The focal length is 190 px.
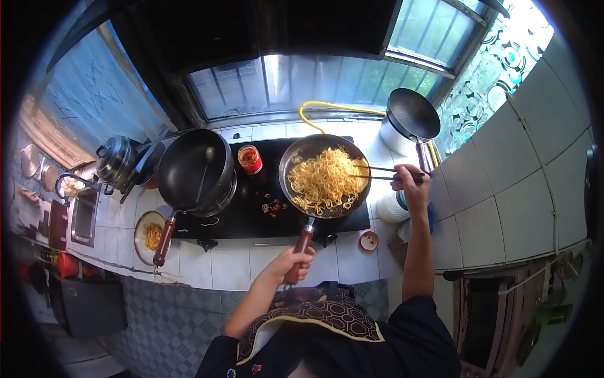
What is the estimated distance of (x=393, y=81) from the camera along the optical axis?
0.719m

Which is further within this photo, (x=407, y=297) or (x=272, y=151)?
(x=272, y=151)

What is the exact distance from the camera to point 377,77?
0.708m

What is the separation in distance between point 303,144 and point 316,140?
4.9 centimetres

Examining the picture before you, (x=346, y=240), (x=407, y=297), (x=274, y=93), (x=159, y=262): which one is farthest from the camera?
(x=274, y=93)

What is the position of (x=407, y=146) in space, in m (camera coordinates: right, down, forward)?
(0.461, -0.219, 0.773)

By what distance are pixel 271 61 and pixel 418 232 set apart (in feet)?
2.486

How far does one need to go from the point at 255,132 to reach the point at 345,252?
0.615m

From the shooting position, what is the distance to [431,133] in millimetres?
651

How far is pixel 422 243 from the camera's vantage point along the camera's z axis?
343 mm

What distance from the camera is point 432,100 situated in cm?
70.9

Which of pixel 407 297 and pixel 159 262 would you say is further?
pixel 159 262

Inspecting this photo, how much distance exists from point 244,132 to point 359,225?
61.1 centimetres

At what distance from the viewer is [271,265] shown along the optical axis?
0.408 metres

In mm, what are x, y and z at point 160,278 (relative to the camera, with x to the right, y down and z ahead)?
(-592, 343, 574)

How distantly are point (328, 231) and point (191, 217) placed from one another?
0.467 metres

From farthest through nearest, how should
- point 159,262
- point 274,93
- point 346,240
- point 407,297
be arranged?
point 274,93 > point 346,240 > point 159,262 > point 407,297

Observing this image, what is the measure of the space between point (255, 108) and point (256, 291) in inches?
29.00

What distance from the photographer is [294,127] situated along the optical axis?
0.804 metres

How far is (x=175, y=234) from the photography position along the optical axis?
1.846 ft

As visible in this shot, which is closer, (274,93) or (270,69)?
(270,69)

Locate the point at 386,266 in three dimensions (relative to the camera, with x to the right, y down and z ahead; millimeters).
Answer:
(293, 262, 627)

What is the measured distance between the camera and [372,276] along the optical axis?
24.11 inches
